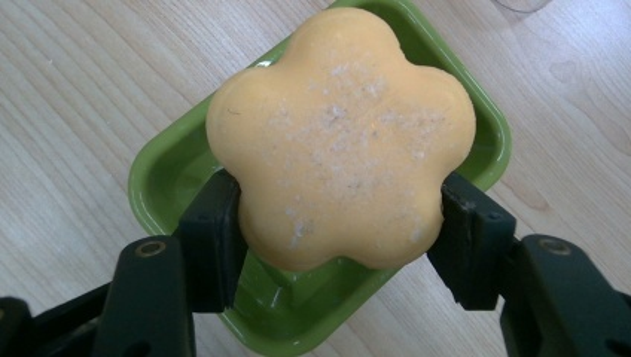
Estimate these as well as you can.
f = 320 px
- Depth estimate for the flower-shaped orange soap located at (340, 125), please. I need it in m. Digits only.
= 0.069
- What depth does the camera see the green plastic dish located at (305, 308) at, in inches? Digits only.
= 4.7
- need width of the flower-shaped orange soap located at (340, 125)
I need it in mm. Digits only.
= 60
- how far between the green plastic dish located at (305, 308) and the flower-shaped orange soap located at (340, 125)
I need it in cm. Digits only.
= 7.8
